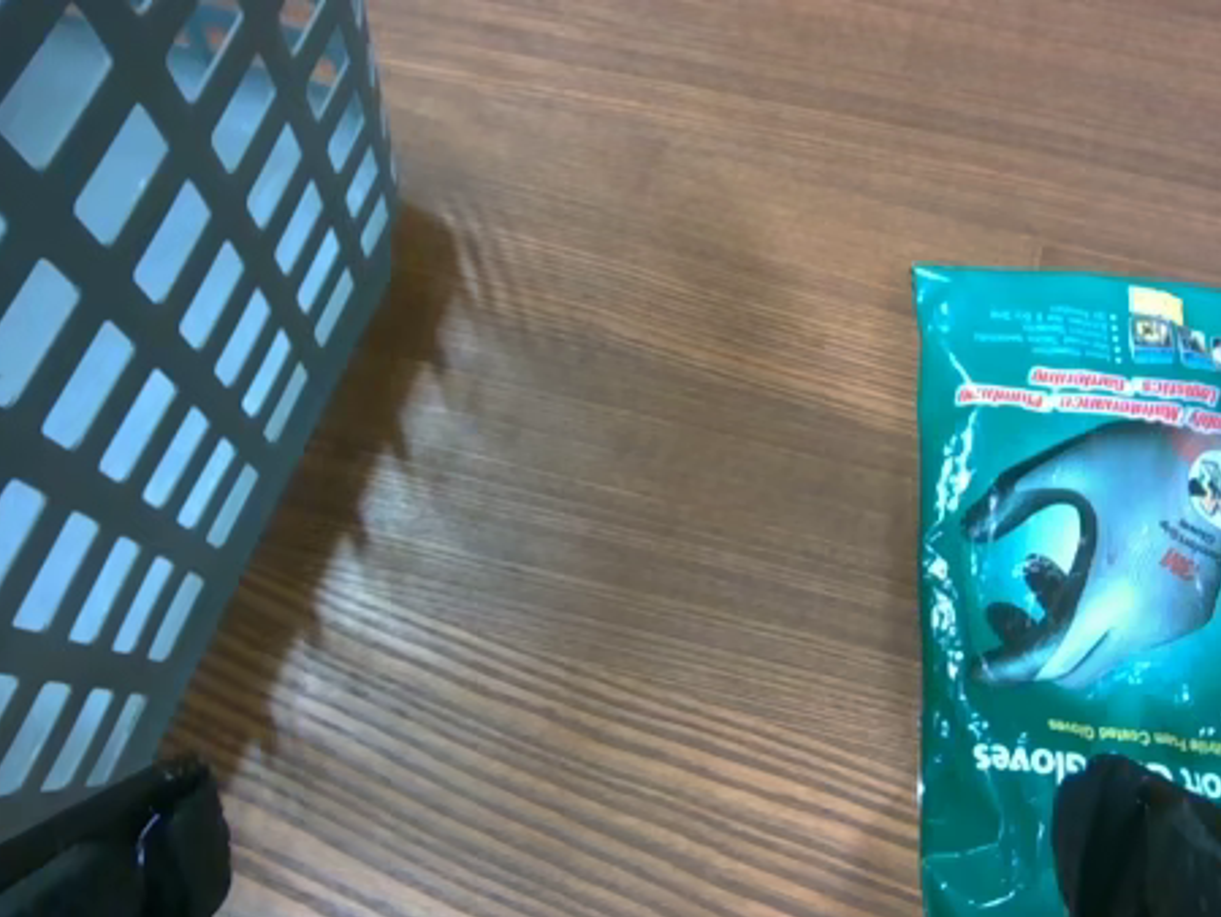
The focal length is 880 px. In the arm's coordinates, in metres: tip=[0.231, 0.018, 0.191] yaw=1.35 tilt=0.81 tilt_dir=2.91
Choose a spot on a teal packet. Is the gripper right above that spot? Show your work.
Teal packet: at (1105, 579)
Where the gripper would land: (642, 811)
Error right in the image ≈ 0.157 m
Error up in the image ≈ 0.074 m
Image right, in the arm's axes = (cos(yaw), sin(yaw)) = (cos(1.35), sin(1.35)) = (0.219, 0.976)
Image up, in the arm's axes = (-sin(yaw), cos(yaw)) = (-0.976, 0.219)
Move = error right · image right + error up · image up = 0.157 · (0.219, 0.976) + 0.074 · (-0.976, 0.219) = (-0.038, 0.169) m
New position = tip + move = (0.231, 0.018) + (-0.038, 0.169) = (0.193, 0.187) m
Distance to move = √((-0.038)² + 0.169²) = 0.173 m
Lined up (within 0.02 m)? 0.173 ≥ 0.02, so no
